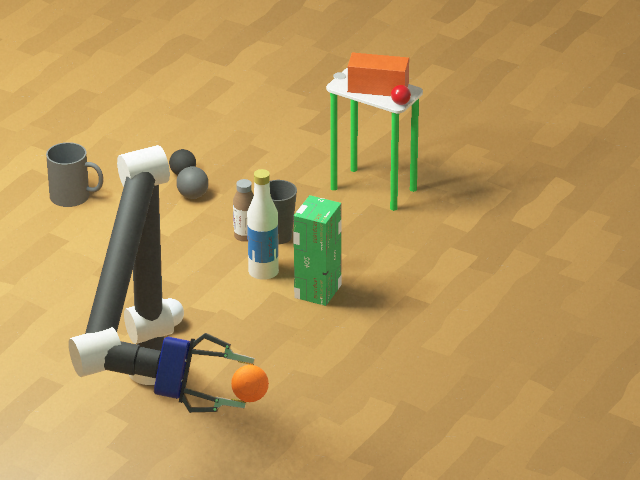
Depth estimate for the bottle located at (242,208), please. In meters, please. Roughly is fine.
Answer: 4.9 metres
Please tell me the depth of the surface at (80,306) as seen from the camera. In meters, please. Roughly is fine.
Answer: 4.8 metres
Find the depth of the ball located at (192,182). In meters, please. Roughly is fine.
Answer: 5.1 metres
